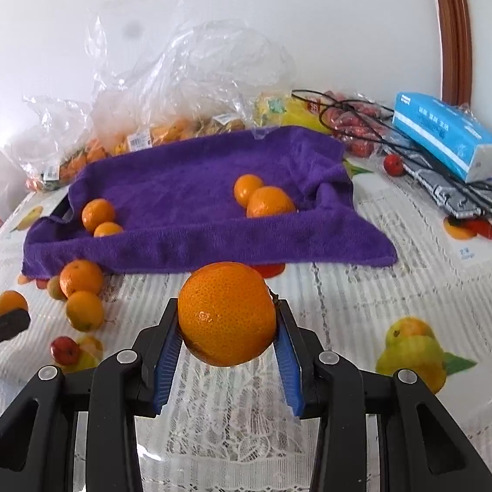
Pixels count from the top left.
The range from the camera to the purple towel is 28.1cm.
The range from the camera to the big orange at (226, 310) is 9.8cm.
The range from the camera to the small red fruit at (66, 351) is 16.3cm.
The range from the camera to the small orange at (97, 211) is 27.7cm.
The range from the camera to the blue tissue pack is 26.7cm.
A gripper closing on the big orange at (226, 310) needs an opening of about 3.8cm.
